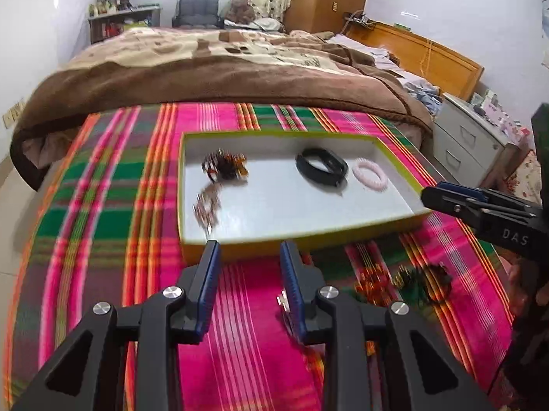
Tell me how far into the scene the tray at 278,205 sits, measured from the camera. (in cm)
24.1 cm or so.

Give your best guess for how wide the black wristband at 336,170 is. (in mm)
Just about 62 mm.

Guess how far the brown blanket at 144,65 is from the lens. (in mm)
646 mm, roughly.

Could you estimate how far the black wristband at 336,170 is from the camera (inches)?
Looks like 11.3 in.

